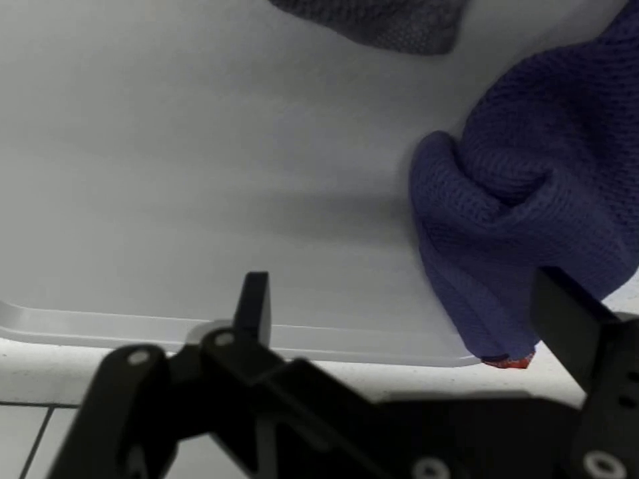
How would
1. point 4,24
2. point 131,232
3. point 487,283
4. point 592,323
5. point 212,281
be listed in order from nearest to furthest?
1. point 592,323
2. point 4,24
3. point 487,283
4. point 131,232
5. point 212,281

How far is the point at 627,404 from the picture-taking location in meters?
0.087

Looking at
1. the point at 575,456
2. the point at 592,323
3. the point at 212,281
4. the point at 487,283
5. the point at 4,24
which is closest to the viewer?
the point at 575,456

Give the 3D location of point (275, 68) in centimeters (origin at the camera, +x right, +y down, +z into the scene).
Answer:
(-2.2, -8.4, 23.8)

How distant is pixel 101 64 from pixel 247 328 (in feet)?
0.584

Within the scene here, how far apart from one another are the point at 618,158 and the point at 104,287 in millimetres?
315

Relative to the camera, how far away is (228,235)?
30.5cm

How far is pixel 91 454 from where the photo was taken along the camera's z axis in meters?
0.079

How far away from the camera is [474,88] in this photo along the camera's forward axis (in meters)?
0.249

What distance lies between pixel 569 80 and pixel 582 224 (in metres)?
0.066

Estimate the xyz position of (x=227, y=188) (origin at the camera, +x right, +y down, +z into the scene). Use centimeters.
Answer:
(-5.4, -3.0, 28.2)

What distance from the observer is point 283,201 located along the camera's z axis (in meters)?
0.289

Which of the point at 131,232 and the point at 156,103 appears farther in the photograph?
the point at 131,232

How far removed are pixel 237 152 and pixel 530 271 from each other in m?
0.168

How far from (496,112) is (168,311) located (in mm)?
250

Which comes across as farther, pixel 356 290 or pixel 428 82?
pixel 356 290

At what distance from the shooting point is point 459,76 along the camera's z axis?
0.244m

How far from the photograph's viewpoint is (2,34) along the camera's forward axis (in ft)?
0.725

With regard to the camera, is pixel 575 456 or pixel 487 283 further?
pixel 487 283

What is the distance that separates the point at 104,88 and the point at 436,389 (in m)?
0.353

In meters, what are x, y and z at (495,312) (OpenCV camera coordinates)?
(0.106, 0.044, 0.297)

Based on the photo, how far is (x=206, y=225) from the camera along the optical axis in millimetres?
299

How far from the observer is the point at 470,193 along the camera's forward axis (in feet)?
0.722
